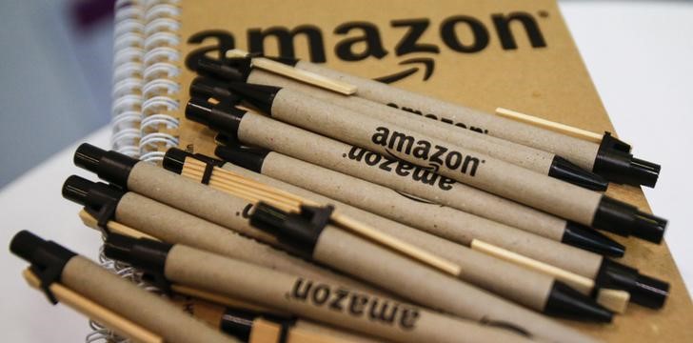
1. What's the depth to pixel (307, 30)?
Depth: 36.3 cm.
2. Give me the range from the camera to the pen nib near (591, 240).
That's 27.7 cm.
3. From the camera's point of view, is pixel (405, 123) or pixel (174, 54) farther away?
Pixel (174, 54), it's more distant.
4. Depth to pixel (645, 225), please.
Depth: 27.4 cm.
5. How far is pixel (174, 54) away from the pen nib near (591, 240)?
16.1 cm
